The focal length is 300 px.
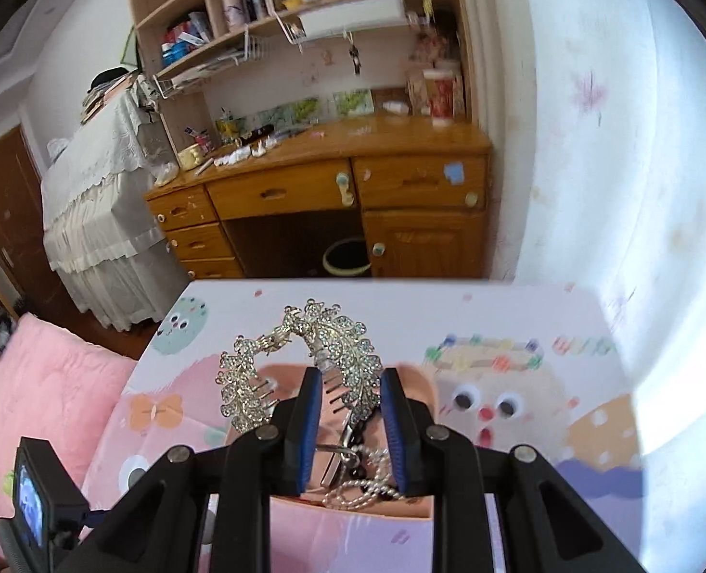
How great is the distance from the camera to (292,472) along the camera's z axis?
0.06 metres

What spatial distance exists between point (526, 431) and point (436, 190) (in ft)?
2.00

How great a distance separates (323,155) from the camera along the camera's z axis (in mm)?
690

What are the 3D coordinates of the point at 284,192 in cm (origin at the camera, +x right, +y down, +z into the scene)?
(-19.3, -26.9, 79.3)

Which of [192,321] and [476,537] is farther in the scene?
[192,321]

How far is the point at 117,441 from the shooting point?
0.853 feet

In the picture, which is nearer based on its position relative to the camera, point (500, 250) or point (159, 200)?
point (500, 250)

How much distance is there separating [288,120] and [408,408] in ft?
4.39

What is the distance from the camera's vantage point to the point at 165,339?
0.39 meters

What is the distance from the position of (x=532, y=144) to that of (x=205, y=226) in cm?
99.9

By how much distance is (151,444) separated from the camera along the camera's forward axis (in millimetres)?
257

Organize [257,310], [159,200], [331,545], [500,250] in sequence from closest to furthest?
[331,545], [257,310], [500,250], [159,200]

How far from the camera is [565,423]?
204 millimetres

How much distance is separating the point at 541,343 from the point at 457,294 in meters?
0.12

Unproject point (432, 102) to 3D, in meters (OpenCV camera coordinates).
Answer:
(0.229, -0.536, 0.708)

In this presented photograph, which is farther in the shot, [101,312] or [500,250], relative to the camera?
[101,312]

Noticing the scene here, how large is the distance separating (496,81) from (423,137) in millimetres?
249

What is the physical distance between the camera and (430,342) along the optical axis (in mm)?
310

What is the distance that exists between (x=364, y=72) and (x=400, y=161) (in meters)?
0.61

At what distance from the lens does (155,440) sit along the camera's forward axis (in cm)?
26.2

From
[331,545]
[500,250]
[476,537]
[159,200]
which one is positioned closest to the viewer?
[476,537]

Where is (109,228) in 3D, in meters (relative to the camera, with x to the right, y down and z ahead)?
(-1.042, -0.266, 0.921)

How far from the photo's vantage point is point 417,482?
0.06 metres
